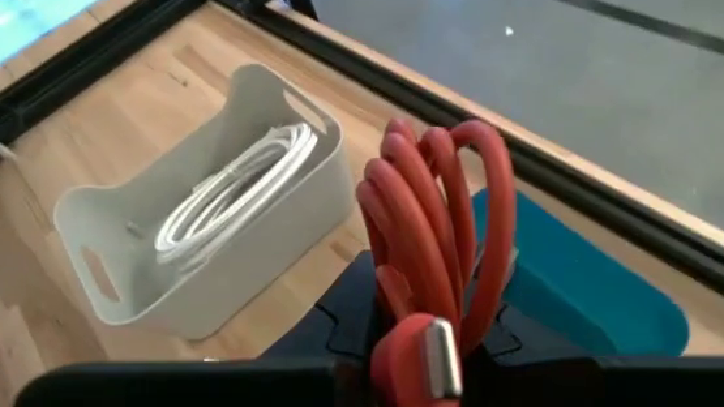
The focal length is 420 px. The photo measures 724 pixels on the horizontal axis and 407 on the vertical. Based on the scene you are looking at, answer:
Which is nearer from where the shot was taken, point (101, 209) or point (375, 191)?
point (375, 191)

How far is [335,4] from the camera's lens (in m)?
1.981

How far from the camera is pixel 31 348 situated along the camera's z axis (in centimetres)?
34.4

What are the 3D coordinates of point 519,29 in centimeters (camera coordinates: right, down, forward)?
(62.4, -68.9, 165.1)

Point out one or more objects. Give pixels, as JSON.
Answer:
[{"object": "coiled red USB cable", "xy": [440, 241]}]

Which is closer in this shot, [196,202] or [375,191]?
[375,191]

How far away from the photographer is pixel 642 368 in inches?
1.39

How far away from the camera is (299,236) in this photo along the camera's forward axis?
31.3 cm

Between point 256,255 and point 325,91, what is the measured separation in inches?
8.08

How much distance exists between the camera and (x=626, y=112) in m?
1.365

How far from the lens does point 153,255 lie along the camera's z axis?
1.201ft

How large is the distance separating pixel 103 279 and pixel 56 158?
0.216m

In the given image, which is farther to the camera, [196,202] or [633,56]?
[633,56]

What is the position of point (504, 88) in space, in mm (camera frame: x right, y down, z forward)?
(515, -419, 1521)

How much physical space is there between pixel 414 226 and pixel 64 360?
0.377 meters

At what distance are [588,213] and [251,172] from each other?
0.268 metres

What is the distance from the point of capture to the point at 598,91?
4.693 feet

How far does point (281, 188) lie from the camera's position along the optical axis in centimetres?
26.4
